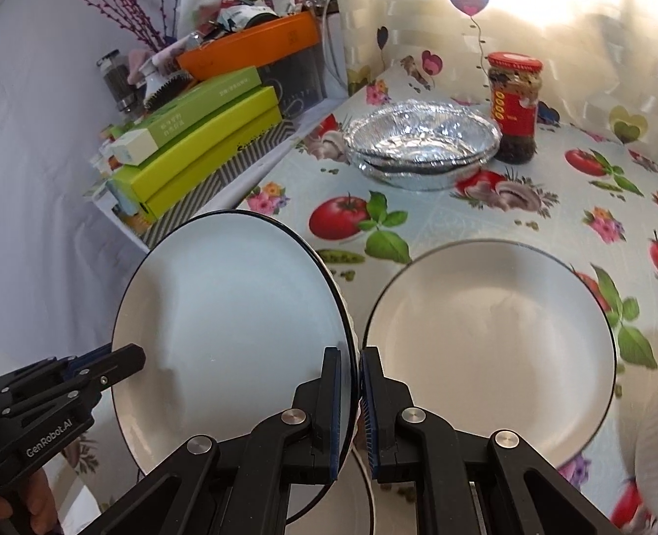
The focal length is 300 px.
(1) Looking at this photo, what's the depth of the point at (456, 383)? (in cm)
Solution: 18.1 centimeters
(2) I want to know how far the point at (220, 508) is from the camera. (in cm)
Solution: 5.8 centimeters
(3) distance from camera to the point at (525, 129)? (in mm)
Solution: 272 millimeters
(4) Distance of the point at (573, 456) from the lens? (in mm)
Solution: 108 millimeters
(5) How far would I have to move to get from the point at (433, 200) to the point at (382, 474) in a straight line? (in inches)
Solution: 11.1 inches
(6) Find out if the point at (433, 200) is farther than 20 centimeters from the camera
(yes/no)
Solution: yes
